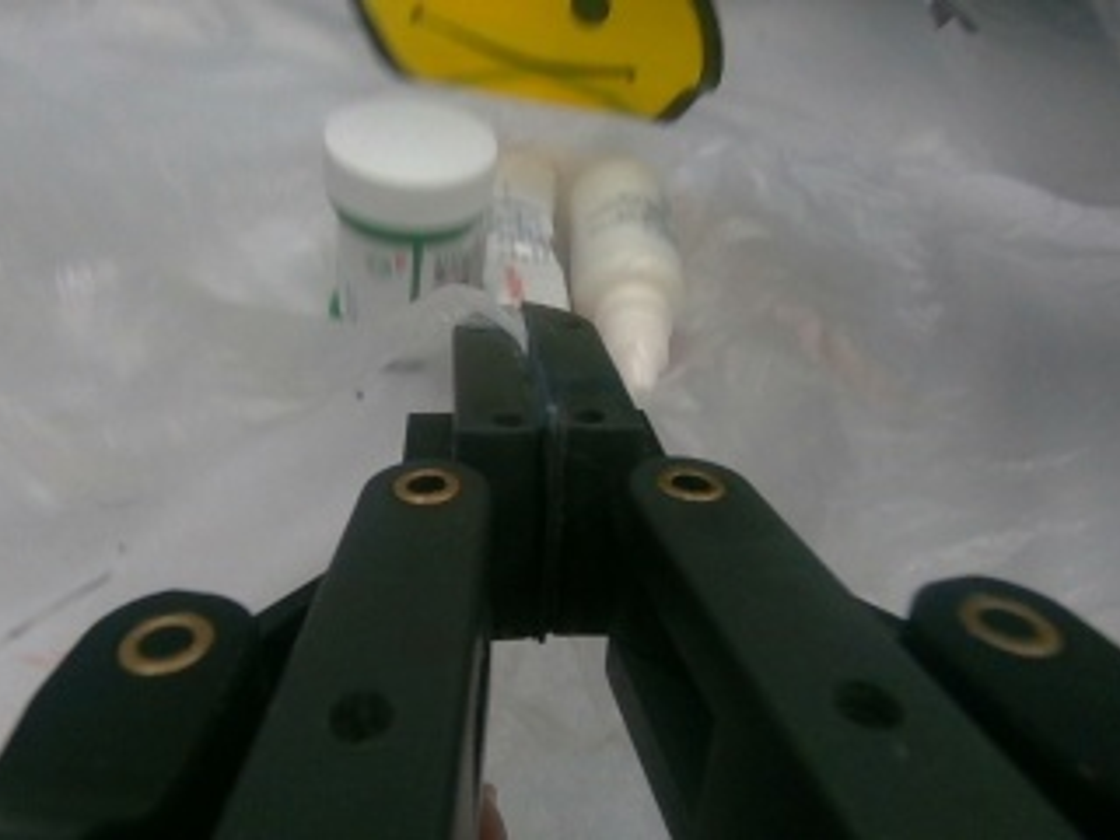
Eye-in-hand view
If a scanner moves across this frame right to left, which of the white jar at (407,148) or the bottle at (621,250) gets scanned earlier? The bottle
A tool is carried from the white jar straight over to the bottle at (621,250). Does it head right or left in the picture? Right
